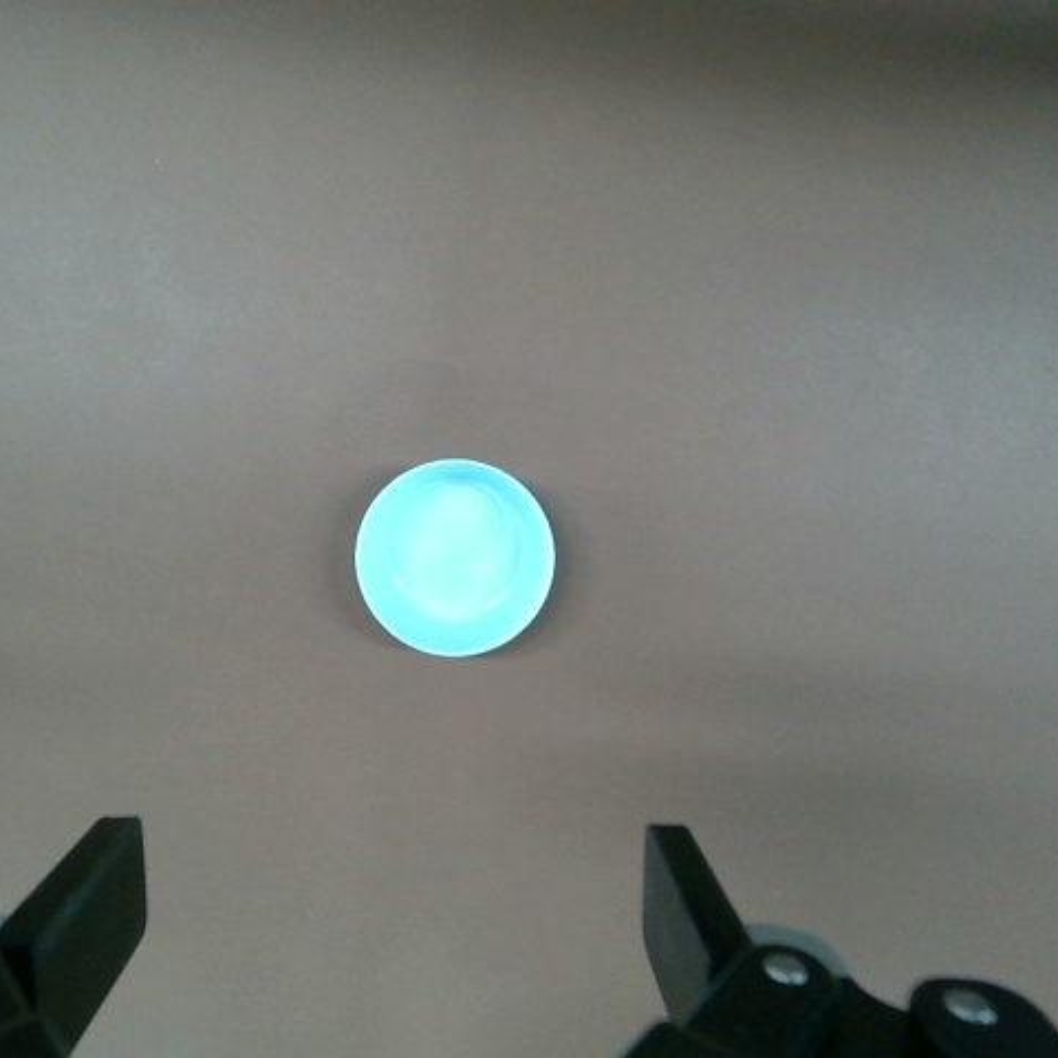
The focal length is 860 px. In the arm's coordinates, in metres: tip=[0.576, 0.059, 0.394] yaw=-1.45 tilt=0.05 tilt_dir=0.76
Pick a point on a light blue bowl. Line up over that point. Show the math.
Light blue bowl: at (455, 549)
Spot straight below the gripper: (454, 579)
Offset right in the image ~ 0.001 m
Offset up in the image ~ 0.019 m
Image right, in the arm's axes = (cos(yaw), sin(yaw)) = (cos(-1.45), sin(-1.45)) = (0.121, -0.993)
Image up, in the arm's axes = (-sin(yaw), cos(yaw)) = (0.993, 0.121)
Move = offset right * image right + offset up * image up = 0.001 * (0.121, -0.993) + 0.019 * (0.993, 0.121) = (0.019, 0.001) m
New position = tip + move = (0.576, 0.059) + (0.019, 0.001) = (0.595, 0.060) m
Length of the move = sqrt(0.019**2 + 0.001**2) = 0.019 m
Lined up to begin with (within 0.02 m)? 0.019 < 0.02, so yes
